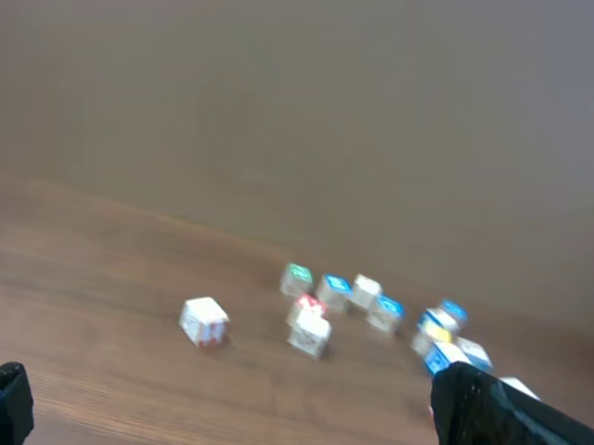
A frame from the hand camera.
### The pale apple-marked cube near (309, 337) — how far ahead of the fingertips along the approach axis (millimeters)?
approximately 268 mm

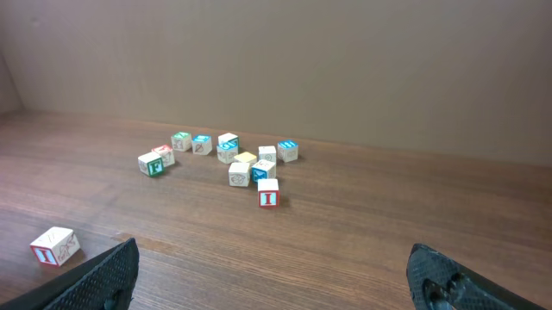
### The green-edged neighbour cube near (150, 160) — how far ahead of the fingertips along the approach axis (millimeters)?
approximately 366 mm

